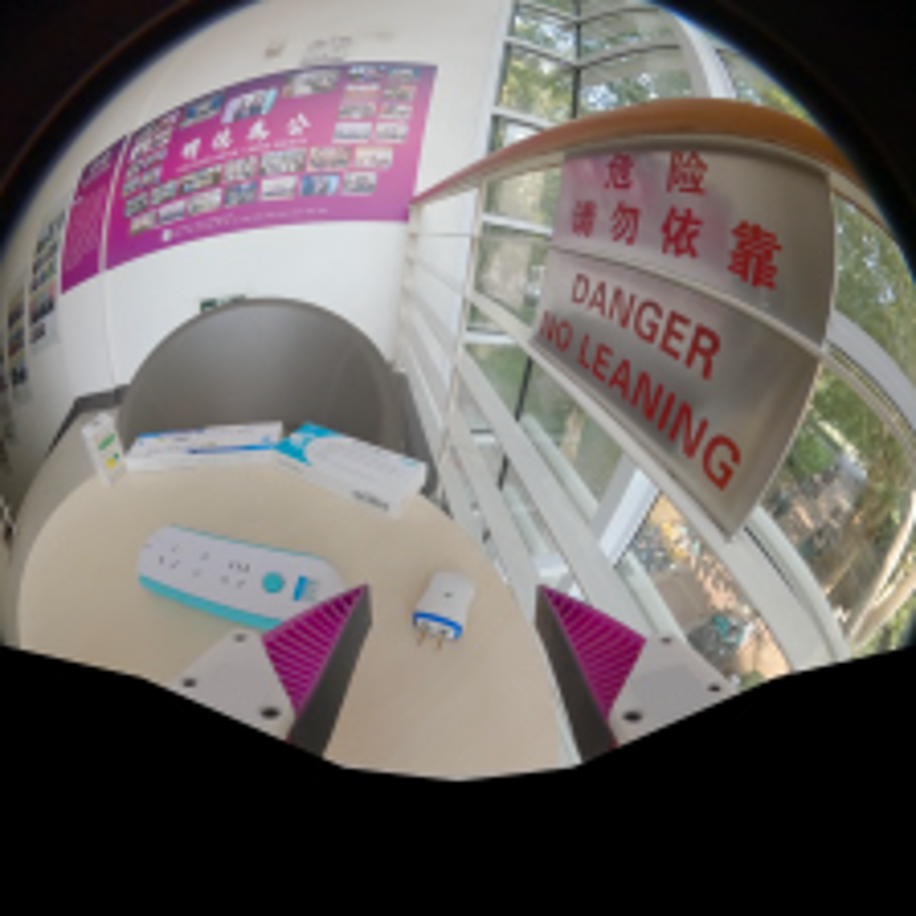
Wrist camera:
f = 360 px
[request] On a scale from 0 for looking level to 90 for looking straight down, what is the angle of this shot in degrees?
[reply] 35 degrees
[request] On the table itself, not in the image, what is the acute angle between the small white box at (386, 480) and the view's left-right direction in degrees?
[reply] 20 degrees
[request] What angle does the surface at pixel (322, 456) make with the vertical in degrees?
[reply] 84 degrees
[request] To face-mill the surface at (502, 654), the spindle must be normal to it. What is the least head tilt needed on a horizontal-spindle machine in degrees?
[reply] 90 degrees
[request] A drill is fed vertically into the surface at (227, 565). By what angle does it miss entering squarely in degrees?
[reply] 0 degrees
